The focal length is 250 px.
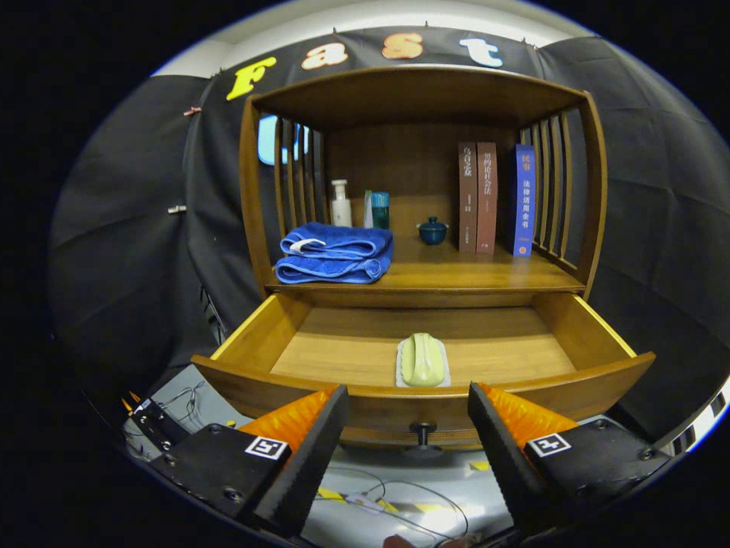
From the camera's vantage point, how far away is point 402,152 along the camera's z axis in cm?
57.2

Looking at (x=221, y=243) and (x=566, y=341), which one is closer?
(x=566, y=341)

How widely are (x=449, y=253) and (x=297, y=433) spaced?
0.480 metres

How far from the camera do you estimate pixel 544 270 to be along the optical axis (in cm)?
35.3

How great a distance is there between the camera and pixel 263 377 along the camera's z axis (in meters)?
0.196

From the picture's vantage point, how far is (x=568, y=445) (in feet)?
0.131

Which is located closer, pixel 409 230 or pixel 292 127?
pixel 292 127

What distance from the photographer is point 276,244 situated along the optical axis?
3.477ft

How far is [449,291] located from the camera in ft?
1.104

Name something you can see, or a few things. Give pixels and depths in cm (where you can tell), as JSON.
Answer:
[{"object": "knob", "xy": [422, 431], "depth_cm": 17.0}, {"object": "cabinet", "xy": [419, 229]}, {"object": "countertop", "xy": [450, 275], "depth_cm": 38.1}]

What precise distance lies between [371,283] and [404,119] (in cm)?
47.9

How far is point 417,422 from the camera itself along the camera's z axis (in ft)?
0.583

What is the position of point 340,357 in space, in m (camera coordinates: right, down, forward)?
(-0.043, 0.147, 0.369)

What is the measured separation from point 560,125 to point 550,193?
0.582 feet

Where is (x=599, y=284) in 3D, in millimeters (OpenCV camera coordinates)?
(881, 33, 633)

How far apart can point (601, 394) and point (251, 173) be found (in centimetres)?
56.8

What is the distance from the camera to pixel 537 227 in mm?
462

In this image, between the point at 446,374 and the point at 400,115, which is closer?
the point at 446,374
